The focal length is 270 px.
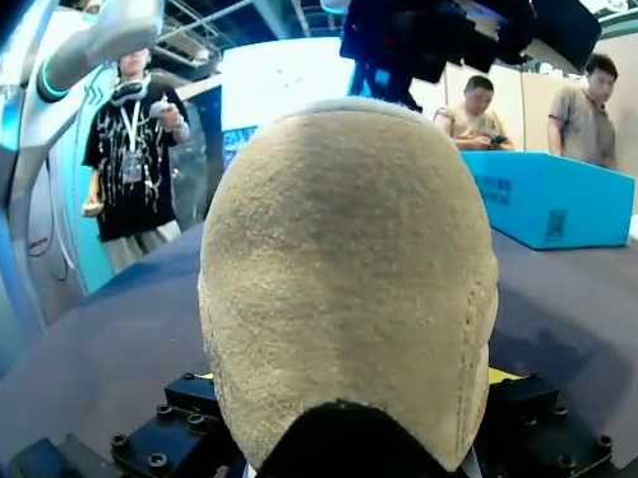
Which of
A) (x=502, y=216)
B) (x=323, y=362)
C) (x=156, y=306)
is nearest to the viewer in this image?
(x=323, y=362)

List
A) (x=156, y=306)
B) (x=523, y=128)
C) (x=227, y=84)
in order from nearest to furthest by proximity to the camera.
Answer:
1. (x=156, y=306)
2. (x=227, y=84)
3. (x=523, y=128)

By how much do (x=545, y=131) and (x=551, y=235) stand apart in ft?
7.739

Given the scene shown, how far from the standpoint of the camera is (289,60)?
1.586 m

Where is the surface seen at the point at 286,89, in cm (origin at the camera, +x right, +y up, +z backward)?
(-25.9, 103.3, -165.4)

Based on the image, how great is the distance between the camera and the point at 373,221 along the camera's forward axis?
52 millimetres

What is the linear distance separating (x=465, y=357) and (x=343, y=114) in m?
0.062

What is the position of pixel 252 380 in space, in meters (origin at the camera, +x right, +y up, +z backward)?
(-0.016, -0.031, -0.053)

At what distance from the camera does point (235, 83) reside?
165.8cm

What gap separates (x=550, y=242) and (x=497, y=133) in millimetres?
1353

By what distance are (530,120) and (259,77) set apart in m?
2.342

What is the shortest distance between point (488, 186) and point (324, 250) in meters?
0.484

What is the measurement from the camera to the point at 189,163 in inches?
87.91

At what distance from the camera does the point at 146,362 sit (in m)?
0.156

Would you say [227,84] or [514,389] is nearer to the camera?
[514,389]

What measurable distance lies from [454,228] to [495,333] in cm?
15.1

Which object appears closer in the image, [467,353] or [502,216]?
[467,353]

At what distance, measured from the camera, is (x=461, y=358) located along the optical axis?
4.9cm

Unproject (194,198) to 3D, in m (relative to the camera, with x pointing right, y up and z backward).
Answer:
(-1.150, 0.389, -2.269)

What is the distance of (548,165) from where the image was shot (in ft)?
0.831

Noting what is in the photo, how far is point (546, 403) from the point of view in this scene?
0.154ft

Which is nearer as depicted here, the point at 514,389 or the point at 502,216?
the point at 514,389

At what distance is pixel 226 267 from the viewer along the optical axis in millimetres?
60
